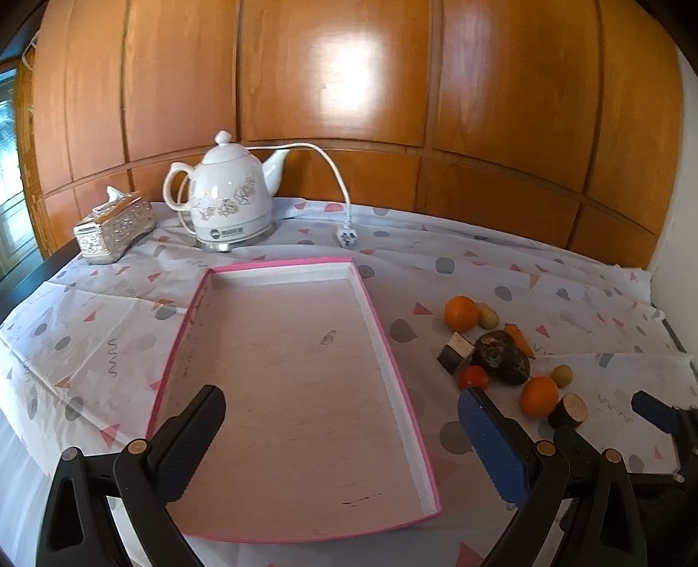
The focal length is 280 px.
the spot at pixel (398, 248) depth estimate: 18 inches
foreground pick, the white electric kettle near (230, 201) vs the spot at pixel (437, 438): The spot at pixel (437, 438)
more remote of the spot at pixel (523, 183) and the silver tissue box near (114, 228): The spot at pixel (523, 183)
depth at the spot at pixel (538, 300): 15 inches
point-to-point distance the spot at pixel (153, 344)–the silver tissue box near (114, 228): 13 inches
